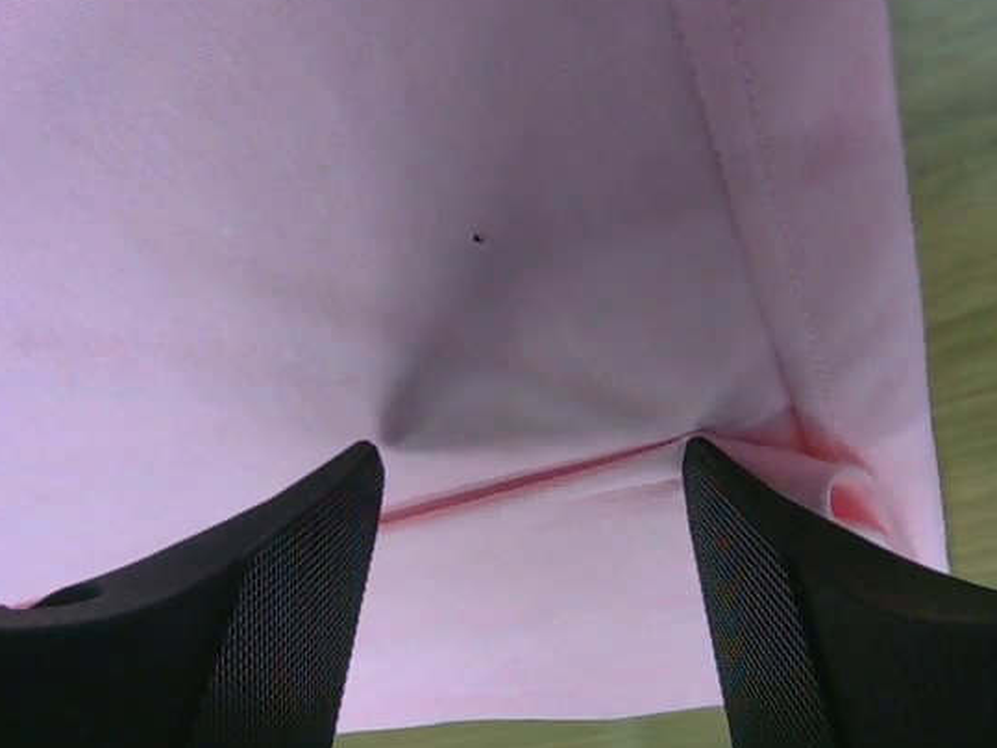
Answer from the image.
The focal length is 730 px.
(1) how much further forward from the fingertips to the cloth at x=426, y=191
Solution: roughly 1.0 cm
